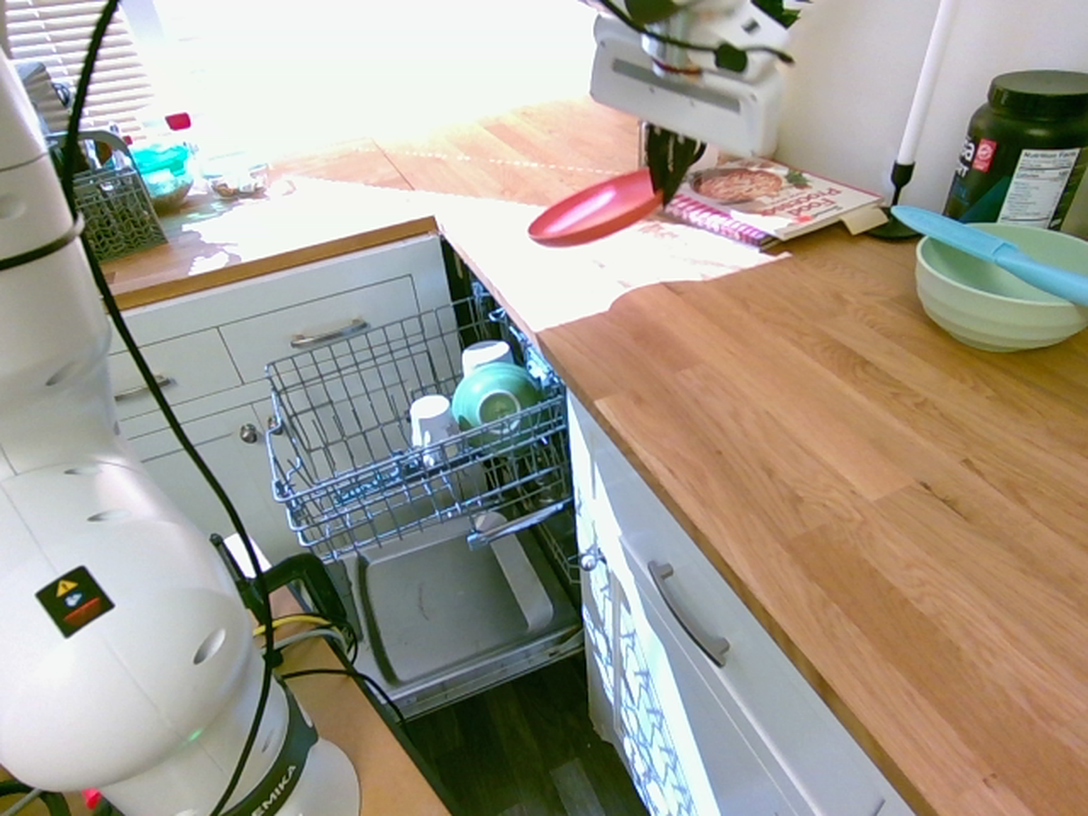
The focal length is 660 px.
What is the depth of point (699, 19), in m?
0.56
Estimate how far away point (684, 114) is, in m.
0.65
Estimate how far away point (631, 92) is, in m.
0.67
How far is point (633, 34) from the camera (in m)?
0.64
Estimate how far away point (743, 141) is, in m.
0.63
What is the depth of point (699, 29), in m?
0.57
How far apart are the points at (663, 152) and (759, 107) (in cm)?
12.6
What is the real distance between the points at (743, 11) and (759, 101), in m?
0.08
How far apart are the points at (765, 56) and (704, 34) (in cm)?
5.6
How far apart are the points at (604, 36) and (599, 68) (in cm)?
3.2
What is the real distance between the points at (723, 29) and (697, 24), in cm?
2.2
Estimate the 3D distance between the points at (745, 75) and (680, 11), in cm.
9.9
